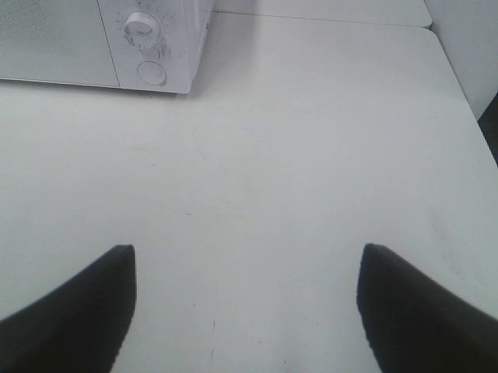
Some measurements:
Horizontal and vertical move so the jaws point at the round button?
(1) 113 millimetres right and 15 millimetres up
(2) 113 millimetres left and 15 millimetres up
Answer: (2)
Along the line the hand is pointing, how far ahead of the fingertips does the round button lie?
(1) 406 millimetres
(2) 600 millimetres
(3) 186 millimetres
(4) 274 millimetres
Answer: (1)
